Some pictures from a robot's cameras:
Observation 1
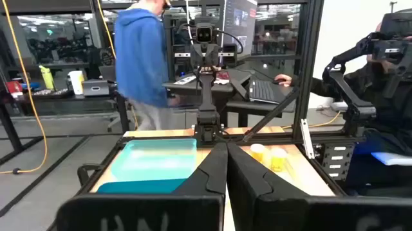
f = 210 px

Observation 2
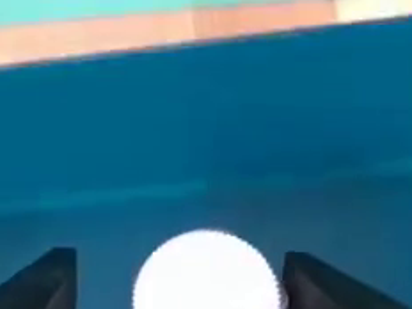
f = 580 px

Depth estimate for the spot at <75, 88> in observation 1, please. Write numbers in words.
Seventy inches.
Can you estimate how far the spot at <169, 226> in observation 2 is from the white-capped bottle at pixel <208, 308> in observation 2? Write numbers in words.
Three inches.
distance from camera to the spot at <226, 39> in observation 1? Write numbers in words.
Forty inches.
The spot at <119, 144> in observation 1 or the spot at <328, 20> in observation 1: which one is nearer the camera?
The spot at <119, 144> in observation 1.
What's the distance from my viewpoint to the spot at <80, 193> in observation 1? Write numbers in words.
Twenty-three inches.
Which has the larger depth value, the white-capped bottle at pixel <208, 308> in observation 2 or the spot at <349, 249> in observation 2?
The spot at <349, 249> in observation 2.
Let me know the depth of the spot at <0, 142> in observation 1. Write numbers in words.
Ninety-five inches.
